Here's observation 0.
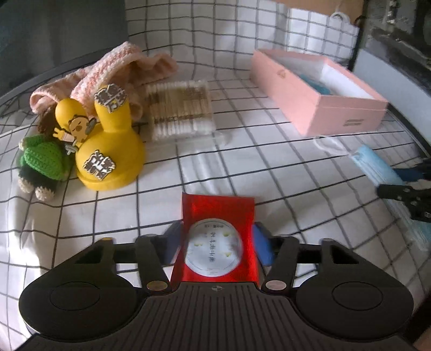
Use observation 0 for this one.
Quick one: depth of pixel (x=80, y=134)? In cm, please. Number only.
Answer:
16.4
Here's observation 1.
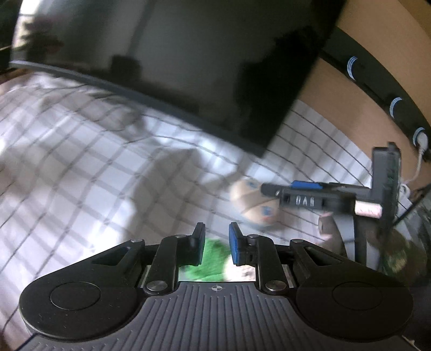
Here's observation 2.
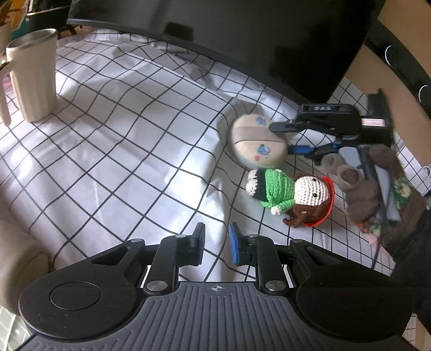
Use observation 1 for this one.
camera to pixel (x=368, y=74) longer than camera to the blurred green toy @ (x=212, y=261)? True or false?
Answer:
True.
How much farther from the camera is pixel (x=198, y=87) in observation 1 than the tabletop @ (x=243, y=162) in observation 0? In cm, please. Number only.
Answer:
7.8
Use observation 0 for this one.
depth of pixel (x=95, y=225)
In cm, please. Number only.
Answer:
16.4
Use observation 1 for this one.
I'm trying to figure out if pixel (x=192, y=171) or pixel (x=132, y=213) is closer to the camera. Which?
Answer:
pixel (x=132, y=213)
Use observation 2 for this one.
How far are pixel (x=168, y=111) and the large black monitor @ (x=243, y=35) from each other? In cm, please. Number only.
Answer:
20.9
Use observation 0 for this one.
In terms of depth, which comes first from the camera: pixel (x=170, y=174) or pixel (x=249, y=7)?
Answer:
pixel (x=170, y=174)
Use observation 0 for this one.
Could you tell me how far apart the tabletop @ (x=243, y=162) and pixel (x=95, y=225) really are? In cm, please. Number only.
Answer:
16.7
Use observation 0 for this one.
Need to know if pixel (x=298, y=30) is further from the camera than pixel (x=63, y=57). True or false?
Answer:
True.
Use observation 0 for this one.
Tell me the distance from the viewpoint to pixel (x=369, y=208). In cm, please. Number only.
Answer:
18.4
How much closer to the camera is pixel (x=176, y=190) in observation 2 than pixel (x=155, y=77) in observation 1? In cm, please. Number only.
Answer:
5.7
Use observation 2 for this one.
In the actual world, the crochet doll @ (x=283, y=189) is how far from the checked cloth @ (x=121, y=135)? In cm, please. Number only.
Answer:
23.7
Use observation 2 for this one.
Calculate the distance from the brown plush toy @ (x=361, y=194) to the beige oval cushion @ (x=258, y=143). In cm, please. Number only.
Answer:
16.1
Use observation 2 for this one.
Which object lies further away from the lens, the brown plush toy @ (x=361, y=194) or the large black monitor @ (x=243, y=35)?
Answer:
large black monitor
